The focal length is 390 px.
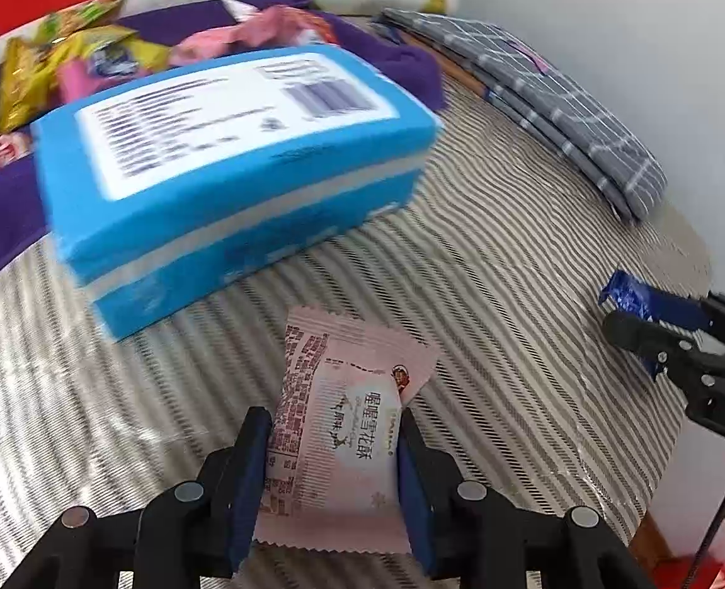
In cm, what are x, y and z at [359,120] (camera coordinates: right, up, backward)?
(0.0, 6.7, -14.0)

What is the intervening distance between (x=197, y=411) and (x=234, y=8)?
337mm

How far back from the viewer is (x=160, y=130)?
11.1 centimetres

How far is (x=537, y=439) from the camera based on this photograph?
149mm

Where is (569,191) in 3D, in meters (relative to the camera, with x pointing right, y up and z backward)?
(0.169, 0.085, -0.274)

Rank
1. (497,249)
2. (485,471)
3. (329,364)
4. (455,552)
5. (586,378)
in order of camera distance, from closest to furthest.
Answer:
(455,552) → (329,364) → (485,471) → (586,378) → (497,249)

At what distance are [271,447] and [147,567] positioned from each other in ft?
0.180

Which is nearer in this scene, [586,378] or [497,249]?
[586,378]

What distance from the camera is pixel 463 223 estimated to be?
21.0cm

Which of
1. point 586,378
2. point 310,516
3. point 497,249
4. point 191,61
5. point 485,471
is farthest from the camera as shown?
point 191,61

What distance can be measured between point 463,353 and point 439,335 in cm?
1.3

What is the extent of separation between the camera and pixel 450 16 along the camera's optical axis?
1.588 ft

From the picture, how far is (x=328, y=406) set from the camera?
0.105 metres

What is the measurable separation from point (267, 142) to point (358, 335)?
0.070m

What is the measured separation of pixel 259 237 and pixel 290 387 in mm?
60

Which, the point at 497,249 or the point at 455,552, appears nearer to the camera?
the point at 455,552

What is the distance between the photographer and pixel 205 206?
0.109m

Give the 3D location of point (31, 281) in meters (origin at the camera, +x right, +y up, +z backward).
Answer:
(-0.148, 0.009, -0.127)

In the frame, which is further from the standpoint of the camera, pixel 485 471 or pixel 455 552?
pixel 485 471

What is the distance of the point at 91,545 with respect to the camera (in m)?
0.050

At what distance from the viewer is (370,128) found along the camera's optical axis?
0.139 metres

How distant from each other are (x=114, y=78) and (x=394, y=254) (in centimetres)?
18.3

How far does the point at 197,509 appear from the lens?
0.065 m
